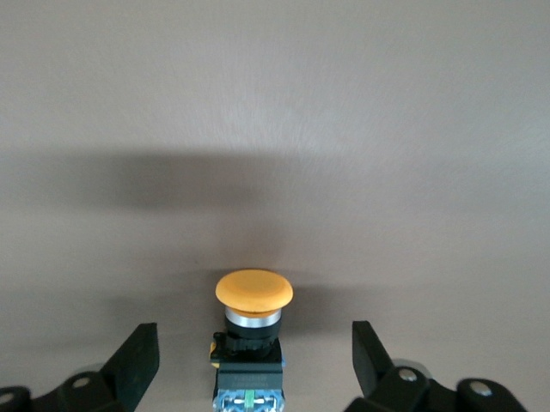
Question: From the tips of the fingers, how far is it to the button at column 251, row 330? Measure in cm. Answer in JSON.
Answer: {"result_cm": 0.6}

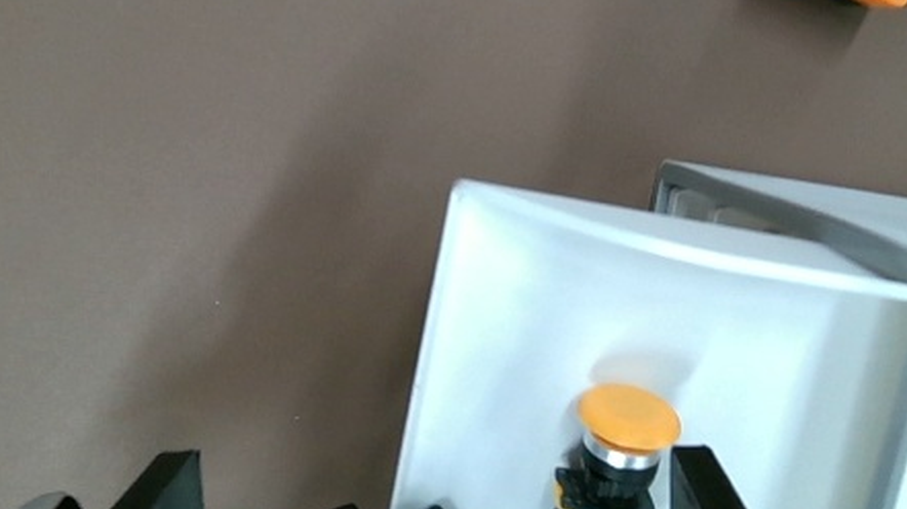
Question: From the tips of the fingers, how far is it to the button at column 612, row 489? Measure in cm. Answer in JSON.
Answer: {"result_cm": 14.1}

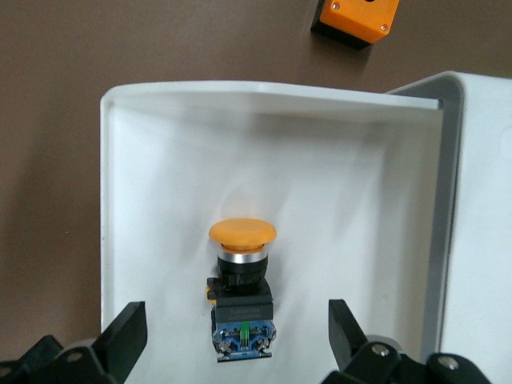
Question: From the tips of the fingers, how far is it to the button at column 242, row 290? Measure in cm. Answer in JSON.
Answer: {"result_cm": 1.4}

